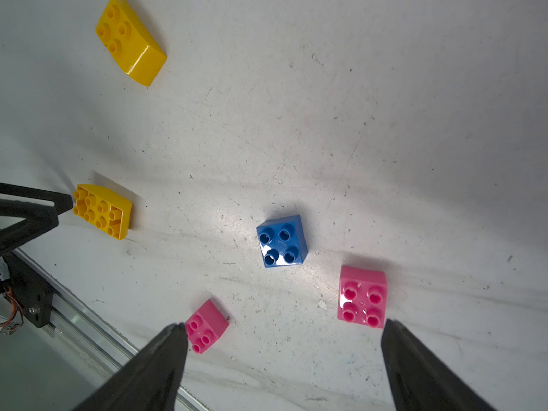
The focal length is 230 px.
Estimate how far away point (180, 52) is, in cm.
19.4
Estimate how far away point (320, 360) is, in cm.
20.4
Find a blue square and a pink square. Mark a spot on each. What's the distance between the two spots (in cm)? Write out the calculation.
Blue square: pixel (282, 241), depth ≈ 17.1 cm
Pink square: pixel (363, 297), depth ≈ 16.3 cm
Offset across the image ≈ 6.8 cm
Depth offset = 17.1 − 16.3 = 0.8 cm
Total distance = √(offset across the image² + depth offset²) = √(6.8² + 0.8²) = 6.8 cm
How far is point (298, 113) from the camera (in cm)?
17.3
